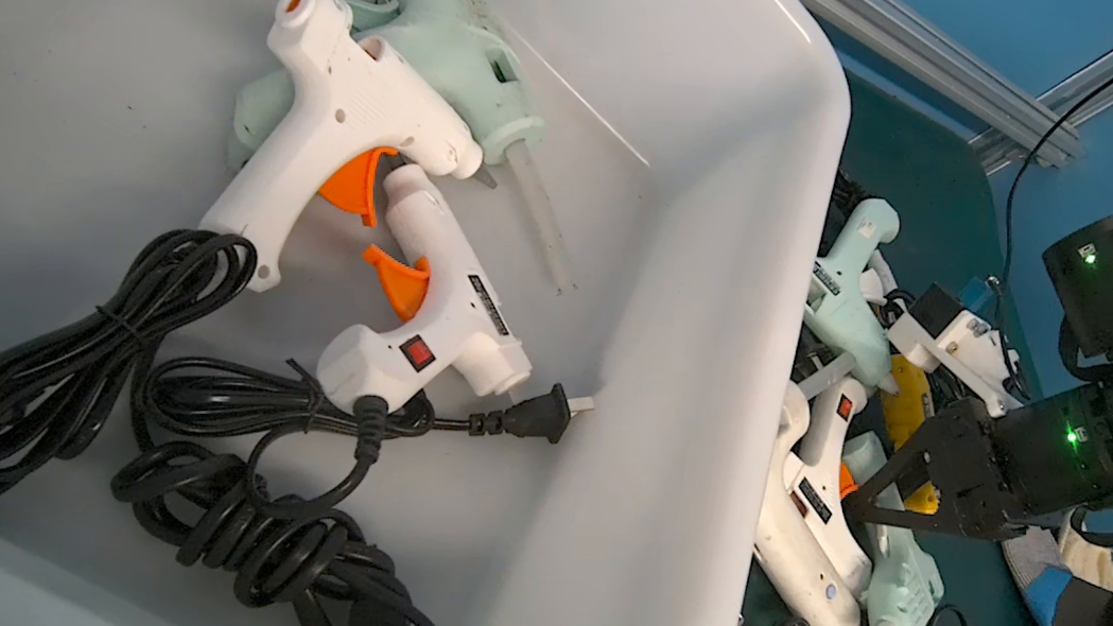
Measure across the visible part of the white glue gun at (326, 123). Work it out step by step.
True span ≈ 9.3 cm
Edges: (201, 224), (404, 61)
Span in pixels = √((404 − 201)² + (224 − 61)²) = 260 px
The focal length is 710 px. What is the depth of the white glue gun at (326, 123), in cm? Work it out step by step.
Depth = focal length × true span / span in pixels = 710 × 9.3 / 260 = 25.4 cm
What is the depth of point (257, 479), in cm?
23.4
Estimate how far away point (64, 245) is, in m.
0.24
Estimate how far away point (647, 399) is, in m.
0.31
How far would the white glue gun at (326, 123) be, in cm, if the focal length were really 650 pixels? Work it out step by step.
Depth = focal length × true span / span in pixels = 650 × 9.3 / 260 = 23.3 cm
